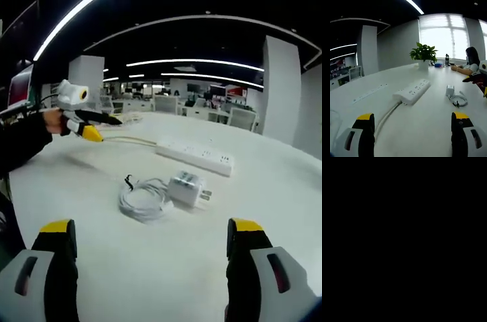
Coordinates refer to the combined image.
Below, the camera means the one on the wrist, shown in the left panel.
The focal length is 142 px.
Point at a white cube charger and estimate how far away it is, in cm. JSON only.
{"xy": [188, 189], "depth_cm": 19.6}
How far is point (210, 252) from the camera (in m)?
0.12
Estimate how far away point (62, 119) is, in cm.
29.4
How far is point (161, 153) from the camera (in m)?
0.38
